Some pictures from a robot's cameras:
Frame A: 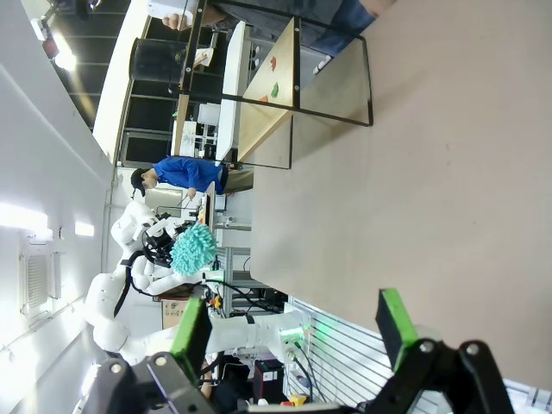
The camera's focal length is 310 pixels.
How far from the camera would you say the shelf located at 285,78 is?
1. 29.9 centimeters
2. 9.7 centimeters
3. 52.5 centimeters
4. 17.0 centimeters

3. 52.5 centimeters

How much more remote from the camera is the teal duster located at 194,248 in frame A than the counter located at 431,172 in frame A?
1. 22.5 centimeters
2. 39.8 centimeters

2. 39.8 centimeters

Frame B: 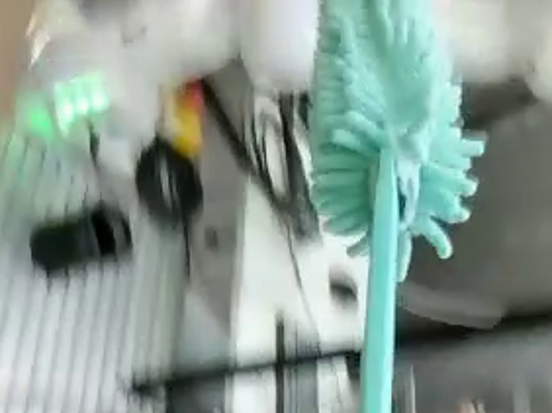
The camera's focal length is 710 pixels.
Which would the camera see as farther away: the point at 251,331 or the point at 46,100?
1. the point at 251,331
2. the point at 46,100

1. the point at 251,331

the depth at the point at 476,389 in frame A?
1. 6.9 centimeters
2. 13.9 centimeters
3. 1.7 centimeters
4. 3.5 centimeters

1. 6.9 centimeters

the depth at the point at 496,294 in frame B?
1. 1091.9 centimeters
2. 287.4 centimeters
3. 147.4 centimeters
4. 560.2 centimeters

2. 287.4 centimeters

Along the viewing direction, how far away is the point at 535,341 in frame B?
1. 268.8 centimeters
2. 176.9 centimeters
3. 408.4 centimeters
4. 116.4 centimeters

1. 268.8 centimeters

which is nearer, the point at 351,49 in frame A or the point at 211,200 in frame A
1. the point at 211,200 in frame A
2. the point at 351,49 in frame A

2. the point at 351,49 in frame A

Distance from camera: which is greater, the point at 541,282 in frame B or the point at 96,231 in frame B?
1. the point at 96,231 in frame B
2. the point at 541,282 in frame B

2. the point at 541,282 in frame B

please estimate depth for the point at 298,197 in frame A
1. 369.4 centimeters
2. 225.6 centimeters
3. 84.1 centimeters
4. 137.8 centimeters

3. 84.1 centimeters

